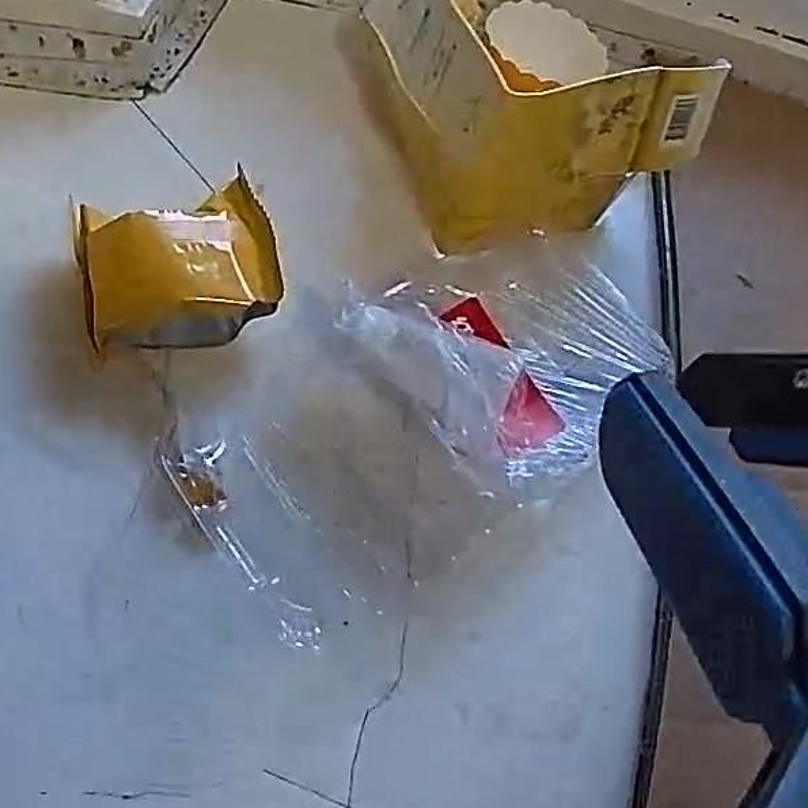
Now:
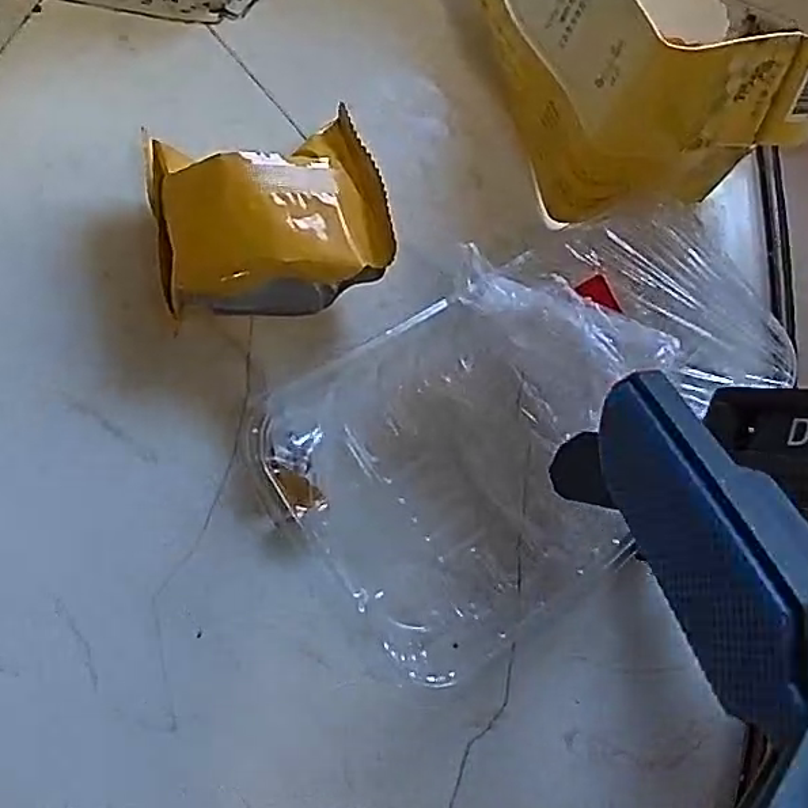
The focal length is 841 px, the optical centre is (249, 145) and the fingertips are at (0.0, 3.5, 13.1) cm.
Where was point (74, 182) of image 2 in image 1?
[18, 242]
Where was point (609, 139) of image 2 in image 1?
[479, 178]
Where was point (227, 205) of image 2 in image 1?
[136, 256]
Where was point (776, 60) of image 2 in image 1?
[636, 93]
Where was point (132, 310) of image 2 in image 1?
[66, 348]
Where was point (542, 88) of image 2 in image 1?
[425, 137]
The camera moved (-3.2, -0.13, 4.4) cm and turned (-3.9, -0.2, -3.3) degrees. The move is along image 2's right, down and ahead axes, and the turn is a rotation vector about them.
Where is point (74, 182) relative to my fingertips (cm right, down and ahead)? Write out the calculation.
Match in image 1: (18, 242)
Lens distortion: too large to triangulate
Depth ~ 27.6 cm
Right of the camera = (x - centre x) * depth / focal length = (74 - 249) * 27.6 / 841 = -5.7 cm
Down from the camera = (y - centre y) * depth / focal length = (182 - 145) * 27.6 / 841 = 1.2 cm
From the fingertips = (right, down, depth) - fingertips = (-5.7, 1.2, 27.6) - (0.0, 3.5, 13.1) = (-5.7, -2.3, 14.5) cm
Would the fingertips close on that exact spot? no
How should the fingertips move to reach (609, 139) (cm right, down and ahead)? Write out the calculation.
Match in image 1: (479, 178)
Lens distortion: too large to triangulate
Depth ~ 26.0 cm
Right of the camera ~ 11.9 cm
Down from the camera ~ -0.2 cm
From the fingertips = (right, down, depth) - fingertips = (11.9, -0.2, 26.0) - (0.0, 3.5, 13.1) = (11.9, -3.7, 12.9) cm
Would the fingertips close on that exact spot? no
